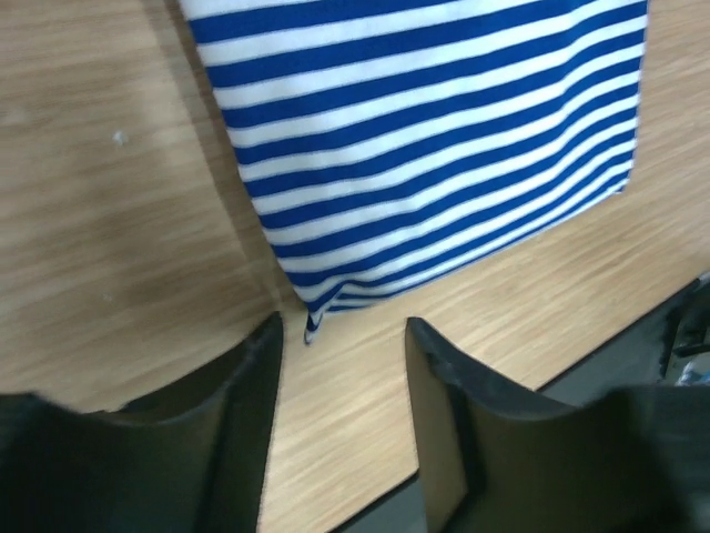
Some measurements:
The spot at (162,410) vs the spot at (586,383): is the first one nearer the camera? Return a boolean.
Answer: true
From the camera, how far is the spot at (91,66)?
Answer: 100 millimeters
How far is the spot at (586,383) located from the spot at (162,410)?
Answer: 301 millimeters
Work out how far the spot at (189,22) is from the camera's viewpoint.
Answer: 95 millimeters
